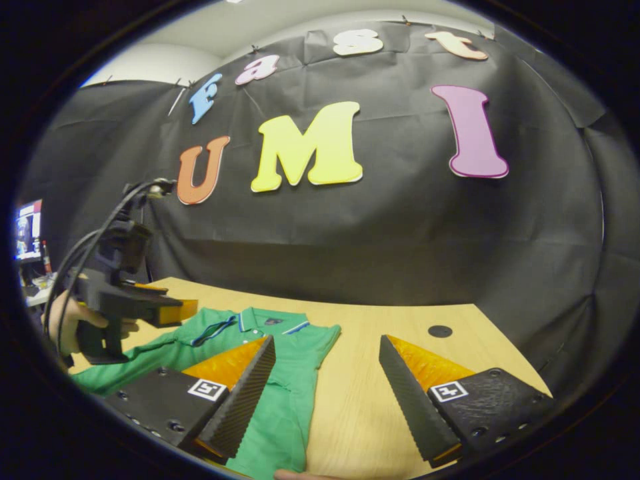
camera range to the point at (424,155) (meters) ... 0.422
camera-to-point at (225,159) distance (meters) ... 0.678
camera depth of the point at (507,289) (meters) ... 0.387
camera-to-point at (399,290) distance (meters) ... 0.515
